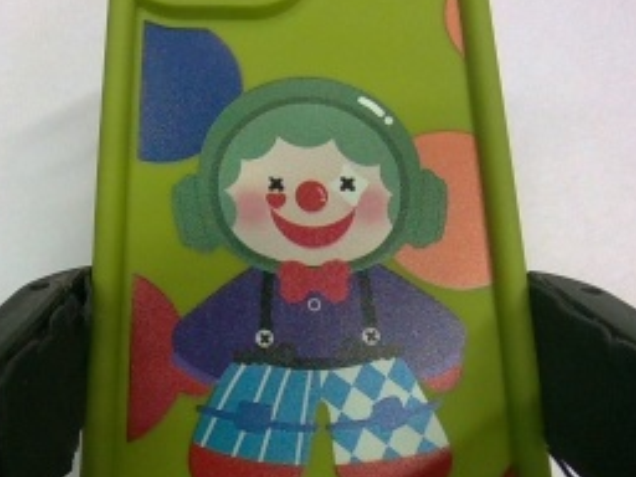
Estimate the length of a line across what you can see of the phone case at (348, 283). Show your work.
True size ≈ 6.8 cm
Edges: (95, 283), (525, 283)
Size in the image = 525 − 95 = 430 px
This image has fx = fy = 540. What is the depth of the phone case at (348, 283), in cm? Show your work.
Distance from the camera = focal length × true size ÷ size in the image = 540 × 6.8 ÷ 430 = 8.5 cm
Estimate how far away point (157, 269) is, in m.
0.087
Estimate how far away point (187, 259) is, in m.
0.088
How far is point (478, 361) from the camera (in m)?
0.084
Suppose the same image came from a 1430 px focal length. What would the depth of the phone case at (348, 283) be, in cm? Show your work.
Distance from the camera = focal length × true size ÷ size in the image = 1430 × 6.8 ÷ 430 = 22.6 cm
